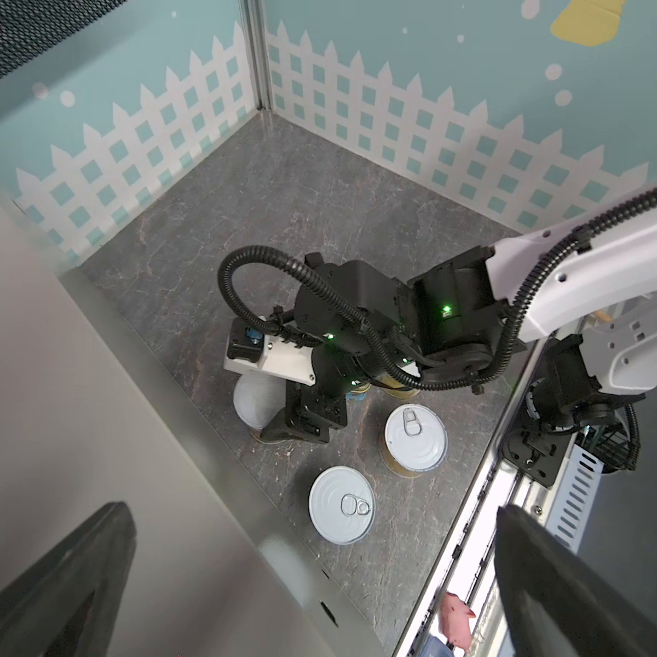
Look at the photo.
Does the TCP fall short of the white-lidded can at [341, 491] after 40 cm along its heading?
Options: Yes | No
No

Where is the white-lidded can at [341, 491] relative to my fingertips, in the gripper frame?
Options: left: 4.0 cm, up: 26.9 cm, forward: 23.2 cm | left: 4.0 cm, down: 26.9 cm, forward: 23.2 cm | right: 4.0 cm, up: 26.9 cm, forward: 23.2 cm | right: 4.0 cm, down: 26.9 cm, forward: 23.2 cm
right: 4.0 cm, down: 26.9 cm, forward: 23.2 cm

